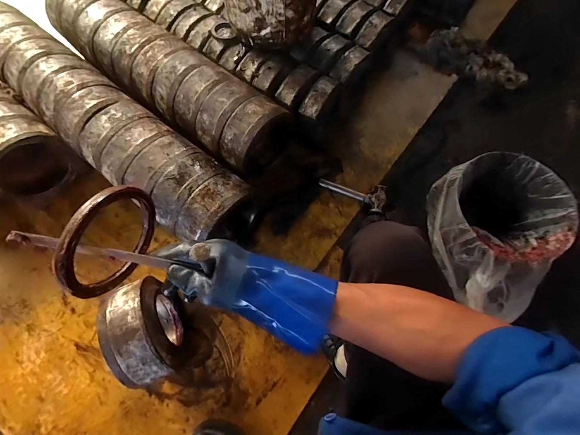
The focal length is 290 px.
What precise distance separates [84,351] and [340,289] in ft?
2.611

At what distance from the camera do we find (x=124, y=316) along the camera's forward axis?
0.599 meters

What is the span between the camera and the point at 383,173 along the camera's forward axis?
96.2 centimetres

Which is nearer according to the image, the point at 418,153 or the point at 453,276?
the point at 453,276

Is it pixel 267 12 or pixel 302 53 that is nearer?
pixel 267 12

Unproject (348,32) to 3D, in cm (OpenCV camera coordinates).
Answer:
(18.7, -58.8, 93.7)

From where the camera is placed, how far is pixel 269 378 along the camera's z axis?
75.9cm

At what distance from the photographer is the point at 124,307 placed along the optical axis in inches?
23.91

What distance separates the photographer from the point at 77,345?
0.784 m

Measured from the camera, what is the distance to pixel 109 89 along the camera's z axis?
0.831 metres

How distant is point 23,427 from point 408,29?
5.546 feet

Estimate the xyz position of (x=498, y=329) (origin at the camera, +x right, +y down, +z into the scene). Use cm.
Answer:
(20.9, 11.2, 29.4)

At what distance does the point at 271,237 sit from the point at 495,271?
574 millimetres

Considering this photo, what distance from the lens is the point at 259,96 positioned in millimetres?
797

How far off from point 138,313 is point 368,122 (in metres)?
0.890

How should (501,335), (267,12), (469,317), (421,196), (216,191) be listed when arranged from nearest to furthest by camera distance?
(501,335) → (469,317) → (216,191) → (267,12) → (421,196)

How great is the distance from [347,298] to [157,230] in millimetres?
741

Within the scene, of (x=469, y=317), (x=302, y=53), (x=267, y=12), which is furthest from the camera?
(x=302, y=53)

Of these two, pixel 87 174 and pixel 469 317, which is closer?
pixel 469 317

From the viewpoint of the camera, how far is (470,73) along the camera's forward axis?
107.6 centimetres

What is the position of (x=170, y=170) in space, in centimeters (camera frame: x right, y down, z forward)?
(-29.0, -11.5, 71.1)

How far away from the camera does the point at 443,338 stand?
0.304 metres

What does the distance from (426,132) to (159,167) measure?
0.873 m
